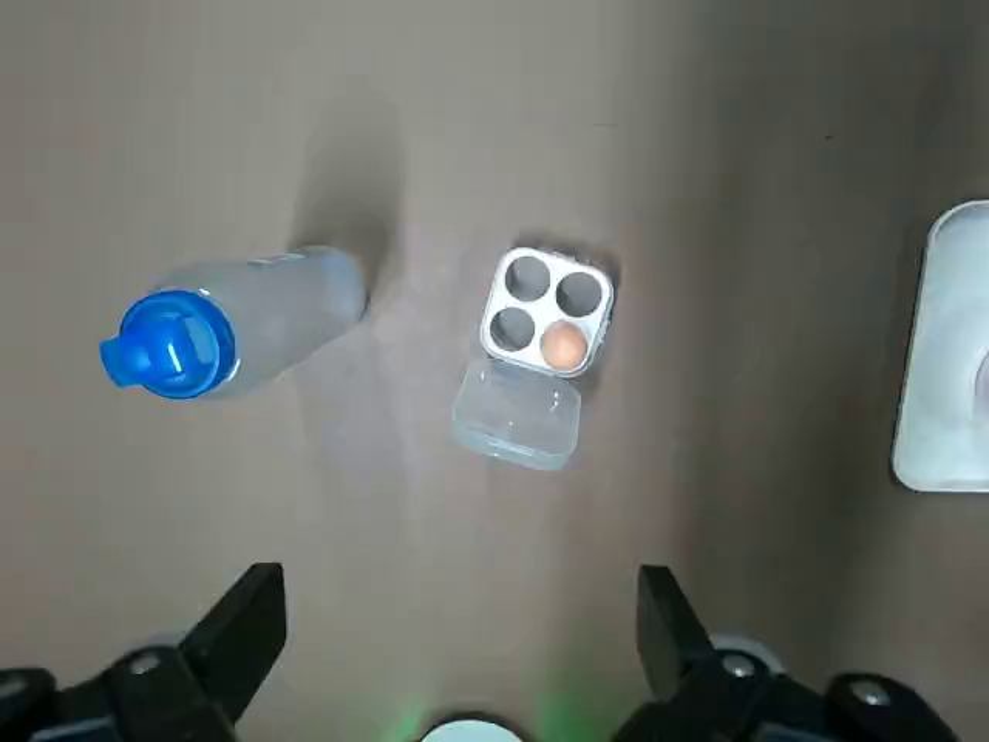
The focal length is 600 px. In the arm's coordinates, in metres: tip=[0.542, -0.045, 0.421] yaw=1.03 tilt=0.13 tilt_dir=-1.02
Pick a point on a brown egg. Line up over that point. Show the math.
Brown egg: pixel (567, 348)
Spot straight below the gripper: (522, 328)
Offset right in the image ≈ 0.040 m
Offset up in the image ≈ -0.011 m
Image right, in the arm's axes = (cos(yaw), sin(yaw)) = (cos(1.03), sin(1.03)) = (0.515, 0.857)
Image up, in the arm's axes = (-sin(yaw), cos(yaw)) = (-0.857, 0.515)
Move = offset right · image right + offset up · image up = 0.040 · (0.515, 0.857) + (-0.011) · (-0.857, 0.515) = (0.030, 0.029) m
New position = tip + move = (0.542, -0.045) + (0.030, 0.029) = (0.572, -0.016) m
Length of the move = √(0.030² + 0.029²) = 0.042 m
Already lined up (within 0.02 m)? 0.042 ≥ 0.02, so no
